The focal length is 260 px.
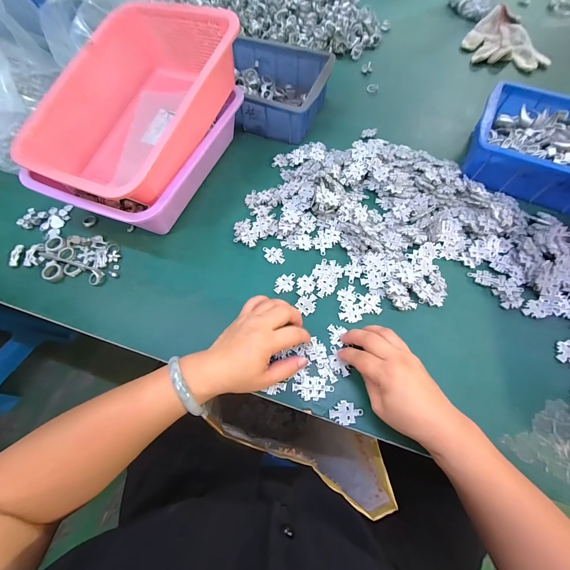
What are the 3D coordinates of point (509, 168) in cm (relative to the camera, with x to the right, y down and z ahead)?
(33.9, -17.6, 39.8)

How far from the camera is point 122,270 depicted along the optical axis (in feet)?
1.26

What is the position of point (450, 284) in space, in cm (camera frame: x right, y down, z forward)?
(23.2, 0.0, 36.8)

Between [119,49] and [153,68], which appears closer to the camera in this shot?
[119,49]

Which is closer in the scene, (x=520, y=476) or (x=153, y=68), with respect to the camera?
(x=520, y=476)

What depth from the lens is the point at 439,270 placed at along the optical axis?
37.9 cm

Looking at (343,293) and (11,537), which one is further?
(343,293)

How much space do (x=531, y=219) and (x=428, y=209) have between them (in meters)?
0.16

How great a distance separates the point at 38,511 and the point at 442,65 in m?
0.94

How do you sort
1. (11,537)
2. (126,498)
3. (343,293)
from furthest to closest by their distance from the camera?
(126,498) > (343,293) > (11,537)

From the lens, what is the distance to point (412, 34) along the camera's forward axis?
24.80 inches

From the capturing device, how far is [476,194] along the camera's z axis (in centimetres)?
39.9

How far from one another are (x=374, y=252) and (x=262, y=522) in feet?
1.07

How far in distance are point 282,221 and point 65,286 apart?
1.074ft

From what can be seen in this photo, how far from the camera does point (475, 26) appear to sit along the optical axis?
0.60 m

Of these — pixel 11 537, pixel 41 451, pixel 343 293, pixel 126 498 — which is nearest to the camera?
pixel 11 537

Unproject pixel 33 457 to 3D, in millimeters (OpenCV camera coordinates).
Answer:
(-212, 145, 221)

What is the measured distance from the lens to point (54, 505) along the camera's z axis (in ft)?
0.71

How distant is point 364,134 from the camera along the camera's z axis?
1.617 feet

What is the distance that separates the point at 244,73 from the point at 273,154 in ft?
0.62

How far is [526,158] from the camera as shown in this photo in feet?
1.24

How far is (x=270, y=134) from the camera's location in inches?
19.37

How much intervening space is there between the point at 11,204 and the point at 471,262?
732mm
